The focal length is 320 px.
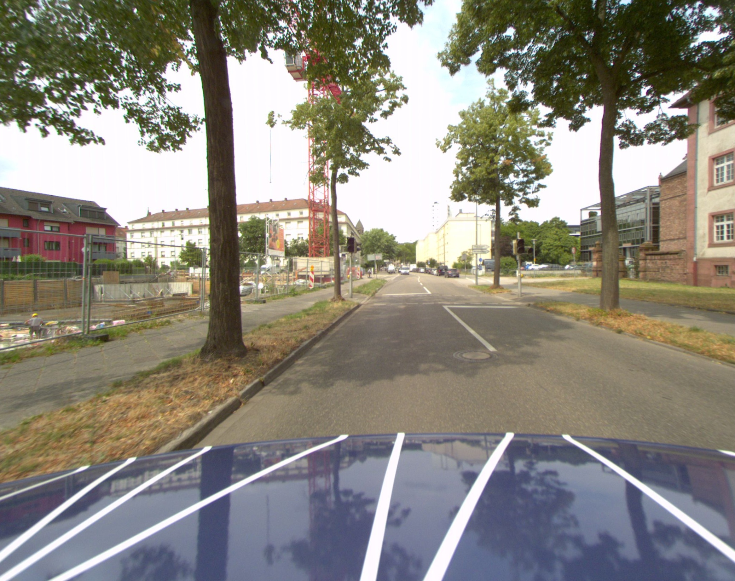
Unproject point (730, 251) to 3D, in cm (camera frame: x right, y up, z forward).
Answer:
(2002, 210, 1554)

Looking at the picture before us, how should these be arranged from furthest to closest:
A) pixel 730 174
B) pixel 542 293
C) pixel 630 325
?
pixel 730 174, pixel 542 293, pixel 630 325

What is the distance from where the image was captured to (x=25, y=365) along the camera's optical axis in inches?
227

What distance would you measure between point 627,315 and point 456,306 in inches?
230

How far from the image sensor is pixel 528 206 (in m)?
20.5

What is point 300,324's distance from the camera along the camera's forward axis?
364 inches

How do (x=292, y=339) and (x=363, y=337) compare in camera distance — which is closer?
(x=292, y=339)

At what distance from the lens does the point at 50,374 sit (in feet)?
17.6

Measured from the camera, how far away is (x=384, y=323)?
10.1m

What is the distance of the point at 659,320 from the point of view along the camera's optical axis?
7975 millimetres

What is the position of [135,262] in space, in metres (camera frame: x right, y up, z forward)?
(-4.98, 0.65, 7.60)

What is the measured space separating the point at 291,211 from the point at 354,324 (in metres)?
76.2

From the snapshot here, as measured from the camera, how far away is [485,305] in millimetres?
13046

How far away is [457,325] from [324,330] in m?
3.54

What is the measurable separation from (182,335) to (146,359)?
6.57ft

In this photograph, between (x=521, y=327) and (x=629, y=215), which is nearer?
(x=521, y=327)

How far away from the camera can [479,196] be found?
1902cm

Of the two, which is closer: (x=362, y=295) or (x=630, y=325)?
(x=630, y=325)

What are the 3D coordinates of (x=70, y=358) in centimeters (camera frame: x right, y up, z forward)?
(-500, -113, 619)

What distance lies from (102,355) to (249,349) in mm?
2500

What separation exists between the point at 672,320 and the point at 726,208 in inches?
591

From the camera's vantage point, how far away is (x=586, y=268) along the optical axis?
1456 inches

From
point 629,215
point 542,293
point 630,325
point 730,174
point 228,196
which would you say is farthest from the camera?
point 629,215
